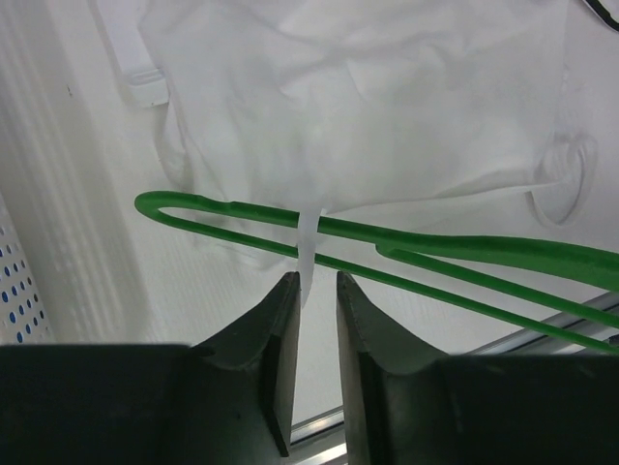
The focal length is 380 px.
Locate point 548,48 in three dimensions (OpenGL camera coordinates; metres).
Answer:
(0.160, 0.126, -0.256)

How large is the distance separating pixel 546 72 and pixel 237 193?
235mm

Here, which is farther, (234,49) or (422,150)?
(422,150)

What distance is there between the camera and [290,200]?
26.8cm

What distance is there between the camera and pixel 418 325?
29.7 centimetres

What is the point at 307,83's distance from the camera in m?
0.24

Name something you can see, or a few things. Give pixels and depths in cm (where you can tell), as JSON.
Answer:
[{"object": "bench", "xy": [68, 213], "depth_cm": 24.6}, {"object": "hanger", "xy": [464, 250]}]

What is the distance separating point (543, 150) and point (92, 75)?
1.088 feet

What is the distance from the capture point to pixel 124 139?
0.25 meters

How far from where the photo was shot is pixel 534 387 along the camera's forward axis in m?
0.03

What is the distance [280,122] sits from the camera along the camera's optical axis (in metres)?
0.24

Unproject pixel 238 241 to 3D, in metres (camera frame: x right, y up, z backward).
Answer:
(-0.052, -0.006, -0.257)

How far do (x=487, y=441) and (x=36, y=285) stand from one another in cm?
28.3

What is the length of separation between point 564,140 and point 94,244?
0.36 m

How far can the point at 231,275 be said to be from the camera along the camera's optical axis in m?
0.27

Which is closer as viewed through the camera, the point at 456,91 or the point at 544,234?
the point at 456,91

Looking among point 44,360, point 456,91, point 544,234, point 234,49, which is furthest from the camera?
point 544,234

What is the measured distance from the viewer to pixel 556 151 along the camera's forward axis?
0.986ft
